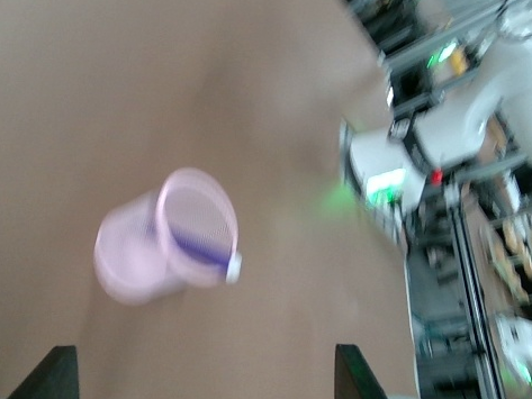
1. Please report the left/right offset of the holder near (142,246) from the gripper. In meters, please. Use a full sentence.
Seen from the wrist camera, the holder near (142,246) is offset from the fingertips by 0.067 metres to the left.
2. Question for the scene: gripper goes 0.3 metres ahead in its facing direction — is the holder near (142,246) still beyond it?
no
